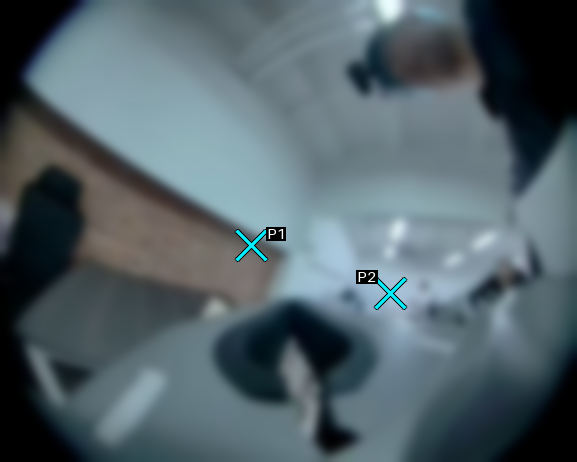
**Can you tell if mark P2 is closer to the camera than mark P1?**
Nope.

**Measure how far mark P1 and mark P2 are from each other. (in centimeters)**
605

